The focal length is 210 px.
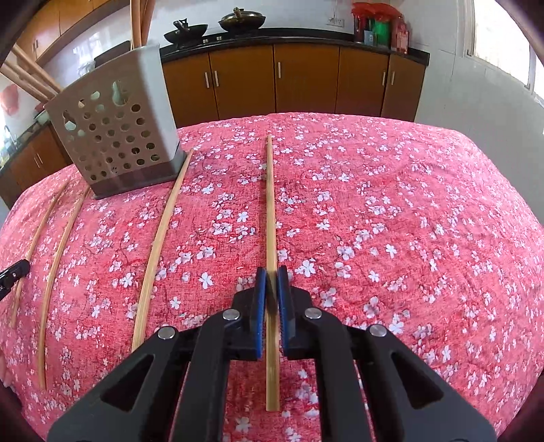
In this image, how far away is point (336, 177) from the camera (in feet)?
0.62

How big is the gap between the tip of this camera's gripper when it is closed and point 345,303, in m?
0.05

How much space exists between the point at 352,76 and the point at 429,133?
1102 mm

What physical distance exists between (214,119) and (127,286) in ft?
4.35

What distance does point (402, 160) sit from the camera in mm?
216

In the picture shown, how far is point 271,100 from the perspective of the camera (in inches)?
45.99

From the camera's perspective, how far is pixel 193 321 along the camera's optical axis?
0.355 feet

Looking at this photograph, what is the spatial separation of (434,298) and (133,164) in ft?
0.93

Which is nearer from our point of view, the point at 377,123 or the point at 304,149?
the point at 304,149

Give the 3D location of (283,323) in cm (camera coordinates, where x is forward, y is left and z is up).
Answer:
(7.2, -0.4, -3.8)

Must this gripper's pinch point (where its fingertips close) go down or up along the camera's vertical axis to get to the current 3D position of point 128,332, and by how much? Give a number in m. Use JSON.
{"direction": "down", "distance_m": 0.036}

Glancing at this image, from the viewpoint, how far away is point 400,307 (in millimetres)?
105

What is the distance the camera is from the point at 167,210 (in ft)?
0.53

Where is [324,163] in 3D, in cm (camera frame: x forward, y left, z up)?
(20.7, -5.4, 5.9)

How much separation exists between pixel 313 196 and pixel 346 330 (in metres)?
0.13

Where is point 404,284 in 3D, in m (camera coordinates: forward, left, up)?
(0.114, -0.088, -0.042)

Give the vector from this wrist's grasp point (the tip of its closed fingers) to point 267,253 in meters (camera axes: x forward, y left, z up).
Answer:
(0.007, 0.004, 0.015)

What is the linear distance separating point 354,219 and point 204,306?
0.12m

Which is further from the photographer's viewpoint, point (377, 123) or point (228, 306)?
point (377, 123)

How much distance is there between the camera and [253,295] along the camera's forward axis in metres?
0.09

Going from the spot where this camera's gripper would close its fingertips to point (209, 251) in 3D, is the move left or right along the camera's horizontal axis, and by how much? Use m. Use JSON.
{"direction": "left", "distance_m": 0.044}

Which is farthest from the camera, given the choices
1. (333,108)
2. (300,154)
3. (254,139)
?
(333,108)

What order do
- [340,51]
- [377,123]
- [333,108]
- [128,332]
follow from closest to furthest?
[128,332] < [377,123] < [340,51] < [333,108]

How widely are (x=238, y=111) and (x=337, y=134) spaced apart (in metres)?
1.15

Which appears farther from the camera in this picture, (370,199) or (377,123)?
(377,123)

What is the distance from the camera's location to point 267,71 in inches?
39.89

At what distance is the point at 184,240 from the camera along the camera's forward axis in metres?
0.15
